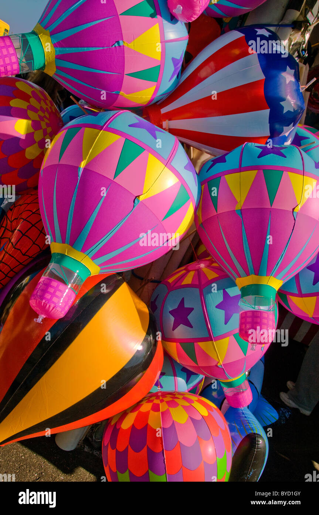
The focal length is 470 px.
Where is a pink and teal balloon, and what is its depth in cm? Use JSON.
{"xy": [110, 202], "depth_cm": 94.4}
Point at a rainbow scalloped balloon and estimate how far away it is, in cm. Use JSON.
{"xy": [168, 441], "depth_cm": 110.5}
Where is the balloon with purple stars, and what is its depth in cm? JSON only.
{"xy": [203, 321], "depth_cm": 117.5}
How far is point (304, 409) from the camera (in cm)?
167.9
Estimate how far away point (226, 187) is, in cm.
103.8
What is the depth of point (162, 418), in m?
1.139
